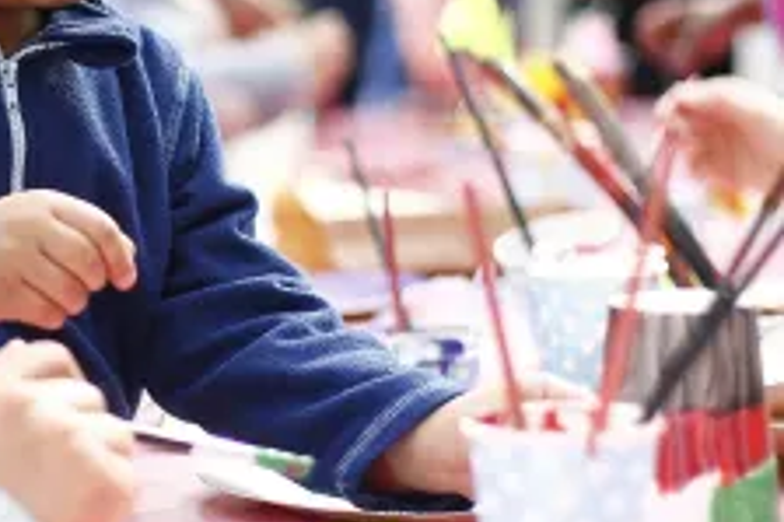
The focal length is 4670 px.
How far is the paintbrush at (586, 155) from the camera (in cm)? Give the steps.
Edge pixels: (489, 56), (713, 288)
True size parallel to the image plane ~ 10.6 cm
Apparent size = sqrt((713 - 489)**2 + (288 - 56)**2) = 322 px
Distance = focal length * true size / apparent size = 4670 * 10.6 / 322 = 153.7 cm
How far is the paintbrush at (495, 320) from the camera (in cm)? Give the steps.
Edge pixels: (468, 181), (520, 427)
True size parallel to the image plane ~ 6.5 cm
Apparent size = sqrt((520 - 468)**2 + (427 - 181)**2) = 251 px
Distance = focal length * true size / apparent size = 4670 * 6.5 / 251 = 120.9 cm
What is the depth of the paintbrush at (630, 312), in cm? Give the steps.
Edge pixels: (671, 132), (592, 453)
True size parallel to the image plane ~ 8.6 cm
Apparent size = sqrt((671 - 592)**2 + (453 - 132)**2) = 331 px
Distance = focal length * true size / apparent size = 4670 * 8.6 / 331 = 121.3 cm
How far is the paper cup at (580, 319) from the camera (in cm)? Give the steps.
Edge pixels: (579, 252), (579, 386)
True size parallel to the image plane ~ 4.3 cm
Apparent size = 386 - 252 = 134 px
Distance = focal length * true size / apparent size = 4670 * 4.3 / 134 = 149.9 cm
